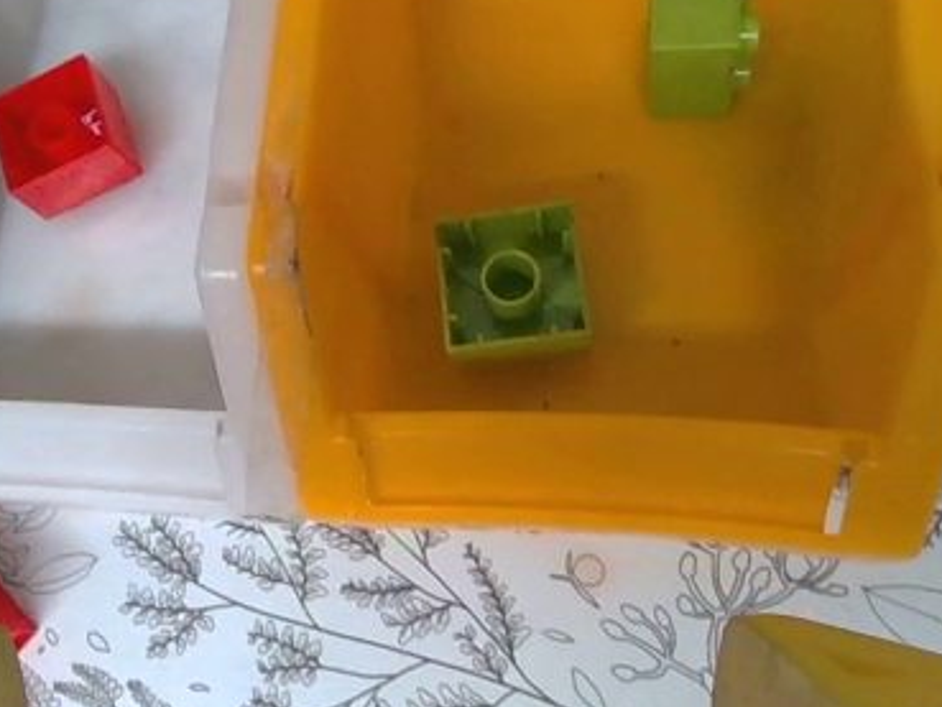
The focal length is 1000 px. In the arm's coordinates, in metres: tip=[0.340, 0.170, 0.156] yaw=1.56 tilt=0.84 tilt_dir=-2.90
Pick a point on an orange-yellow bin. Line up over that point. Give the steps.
Orange-yellow bin: at (606, 442)
Spot straight below the gripper: (532, 667)
Gap right in the image ≈ 0.022 m
Gap up in the image ≈ 0.040 m
Image right, in the arm's axes = (cos(yaw), sin(yaw)) = (cos(1.56), sin(1.56)) = (0.011, 1.000)
Image up, in the arm's axes = (-sin(yaw), cos(yaw)) = (-1.000, 0.011)
Move = gap right × image right + gap up × image up = 0.022 × (0.011, 1.000) + 0.040 × (-1.000, 0.011) = (-0.040, 0.022) m
Target = tip + move = (0.340, 0.170) + (-0.040, 0.022) = (0.300, 0.192) m
Length of the move = √((-0.040)² + 0.022²) = 0.046 m
Lined up before moving (within 0.02 m)? 0.046 ≥ 0.02, so no
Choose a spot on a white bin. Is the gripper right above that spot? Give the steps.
White bin: at (44, 442)
Spot straight below the gripper: (532, 667)
Gap right in the image ≈ -0.101 m
Gap up in the image ≈ 0.048 m
Image right, in the arm's axes = (cos(yaw), sin(yaw)) = (cos(1.56), sin(1.56)) = (0.011, 1.000)
Image up, in the arm's axes = (-sin(yaw), cos(yaw)) = (-1.000, 0.011)
Move = gap right × image right + gap up × image up = -0.101 × (0.011, 1.000) + 0.048 × (-1.000, 0.011) = (-0.049, -0.100) m
Target = tip + move = (0.340, 0.170) + (-0.049, -0.100) = (0.291, 0.070) m
Length of the move = √((-0.049)² + (-0.100)²) = 0.111 m
Lined up (within 0.02 m)? 0.111 ≥ 0.02, so no
